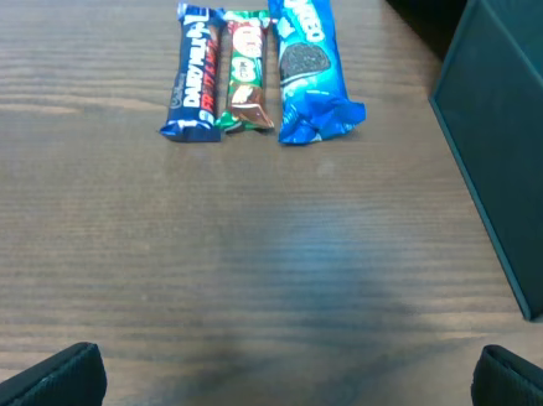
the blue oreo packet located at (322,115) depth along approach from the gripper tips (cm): 18.9
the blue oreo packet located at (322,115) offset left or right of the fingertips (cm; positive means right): 2.4
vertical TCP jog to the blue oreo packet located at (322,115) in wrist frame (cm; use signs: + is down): -2.1
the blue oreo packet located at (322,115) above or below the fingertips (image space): above
